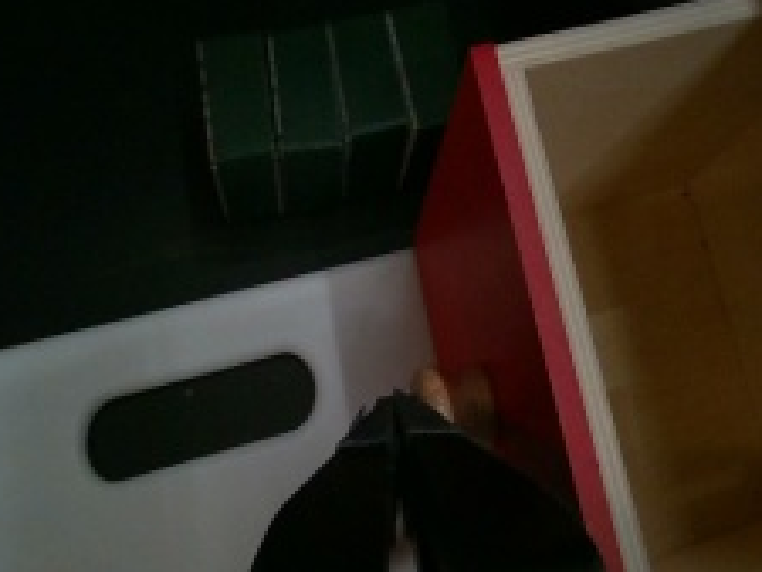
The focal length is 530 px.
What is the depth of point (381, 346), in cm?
20.9
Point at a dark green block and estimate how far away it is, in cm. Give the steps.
Position in the image: (235, 76)
Edges: (206, 130), (274, 124)
Size in the image = sqrt((274 - 206)**2 + (130 - 124)**2) = 68 px
Physical size ~ 2.3 cm
Distance = focal length * physical size / size in the image = 530 * 2.3 / 68 = 17.9 cm
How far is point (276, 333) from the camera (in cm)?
20.5
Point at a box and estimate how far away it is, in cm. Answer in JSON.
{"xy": [611, 231], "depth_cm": 21.6}
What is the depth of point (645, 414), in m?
0.202
